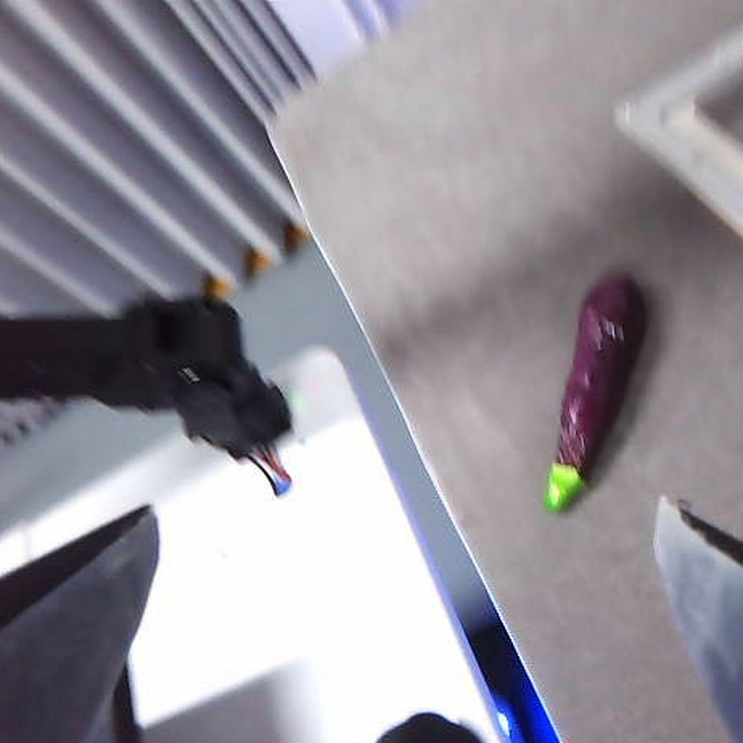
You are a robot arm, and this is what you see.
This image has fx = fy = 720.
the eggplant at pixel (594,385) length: 15.8 centimeters
